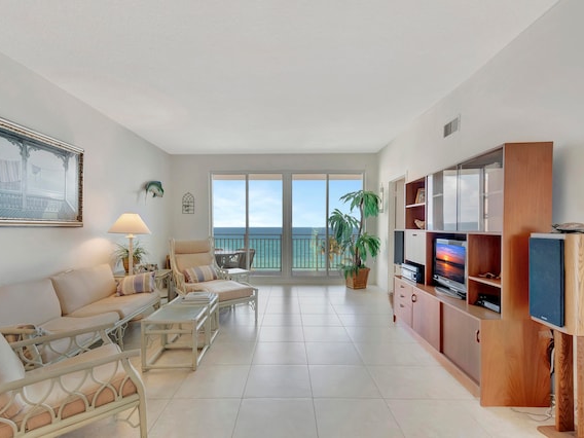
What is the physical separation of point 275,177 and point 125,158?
2872 mm

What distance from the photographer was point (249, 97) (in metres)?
3.31

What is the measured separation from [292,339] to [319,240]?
3.31m

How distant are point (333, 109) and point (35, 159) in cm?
327

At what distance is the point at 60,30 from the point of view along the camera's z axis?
6.92ft

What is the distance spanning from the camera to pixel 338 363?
8.85 ft

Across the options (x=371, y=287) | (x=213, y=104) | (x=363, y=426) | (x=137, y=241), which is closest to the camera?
(x=363, y=426)

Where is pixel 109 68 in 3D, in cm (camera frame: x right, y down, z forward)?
(-170, -140, 266)

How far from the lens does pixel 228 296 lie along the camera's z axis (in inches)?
146

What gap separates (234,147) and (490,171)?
4.40 m

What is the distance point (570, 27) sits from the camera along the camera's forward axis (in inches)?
72.9

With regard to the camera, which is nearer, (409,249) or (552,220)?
(552,220)

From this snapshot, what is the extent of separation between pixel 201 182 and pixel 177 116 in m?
2.36

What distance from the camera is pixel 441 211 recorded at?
2.90 m

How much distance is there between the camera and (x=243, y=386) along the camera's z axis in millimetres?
2320

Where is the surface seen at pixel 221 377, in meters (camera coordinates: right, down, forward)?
(-0.60, 1.36, 2.44)

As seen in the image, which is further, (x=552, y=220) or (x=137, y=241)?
(x=137, y=241)

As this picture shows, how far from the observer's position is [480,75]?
8.88ft

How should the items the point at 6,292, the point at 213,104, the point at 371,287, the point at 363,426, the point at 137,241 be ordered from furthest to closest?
the point at 371,287
the point at 137,241
the point at 213,104
the point at 6,292
the point at 363,426

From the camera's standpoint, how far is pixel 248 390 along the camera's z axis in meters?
2.26

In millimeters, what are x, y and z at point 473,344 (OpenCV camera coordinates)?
(1407, 978, 2245)

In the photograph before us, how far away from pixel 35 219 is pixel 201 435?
2.54 m

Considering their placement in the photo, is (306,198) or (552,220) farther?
(306,198)
